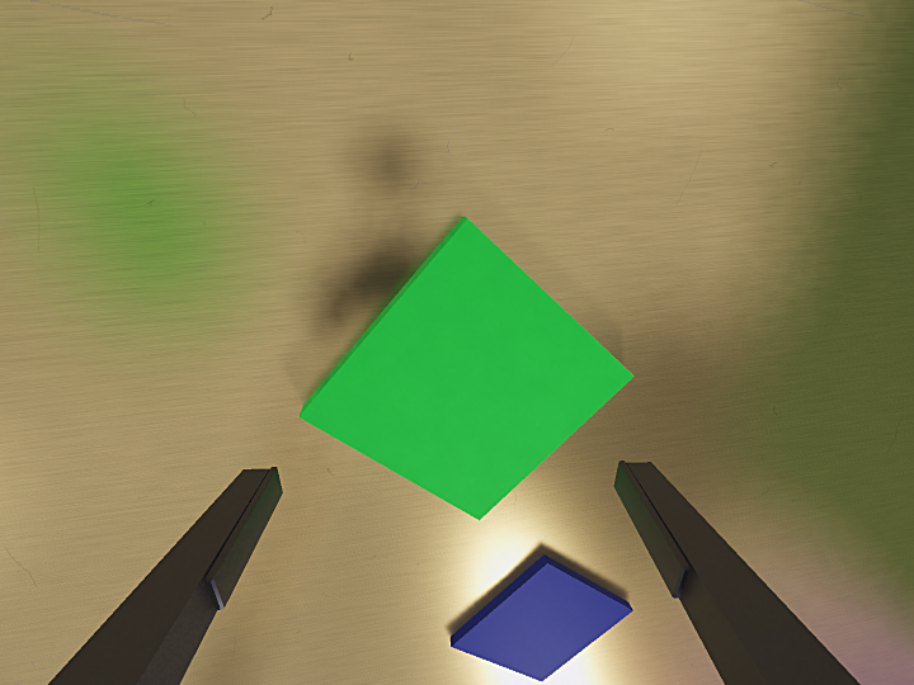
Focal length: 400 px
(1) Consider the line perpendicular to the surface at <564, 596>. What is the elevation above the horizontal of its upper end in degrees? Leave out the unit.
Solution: 90
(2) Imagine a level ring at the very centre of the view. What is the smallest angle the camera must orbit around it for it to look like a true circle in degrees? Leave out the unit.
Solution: 25
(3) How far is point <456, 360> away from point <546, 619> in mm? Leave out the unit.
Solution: 185
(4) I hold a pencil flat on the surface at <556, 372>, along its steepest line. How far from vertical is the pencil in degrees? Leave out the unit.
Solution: 90
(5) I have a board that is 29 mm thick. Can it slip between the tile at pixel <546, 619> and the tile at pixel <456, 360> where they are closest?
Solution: Yes.
